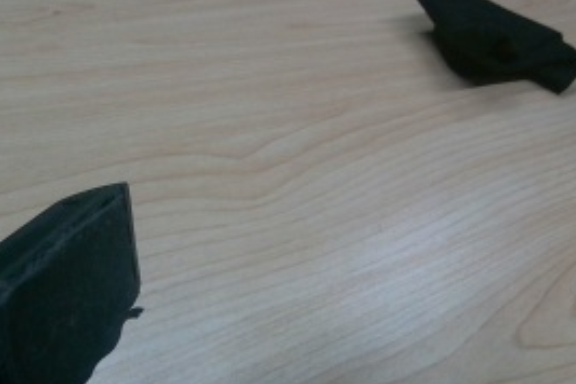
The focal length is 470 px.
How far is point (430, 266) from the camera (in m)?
0.172
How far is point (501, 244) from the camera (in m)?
0.184
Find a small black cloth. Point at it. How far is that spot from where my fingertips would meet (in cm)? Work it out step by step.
Where the fingertips would meet: pixel (359, 214), depth ≈ 11.2 cm
Small black cloth: pixel (499, 48), depth ≈ 24.8 cm
Forward = object depth - fingertip depth = 24.8 - 11.2 = 13.6 cm
Right of the fingertips ≈ 8.8 cm
Down from the fingertips ≈ -8.0 cm
Total distance = sqrt(forward^2 + right^2 + down^2) = sqrt(13.6^2 + 8.8^2 + (-8.0)^2) = 18.1 cm
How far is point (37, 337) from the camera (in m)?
0.062
